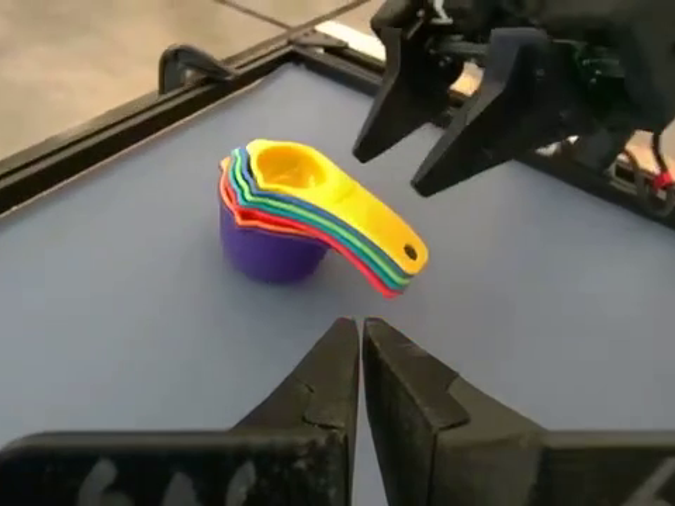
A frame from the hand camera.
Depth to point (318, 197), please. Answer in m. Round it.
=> Maybe 0.28 metres.
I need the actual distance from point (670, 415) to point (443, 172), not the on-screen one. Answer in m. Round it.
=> That's roughly 0.25 metres.
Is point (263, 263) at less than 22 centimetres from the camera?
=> No.
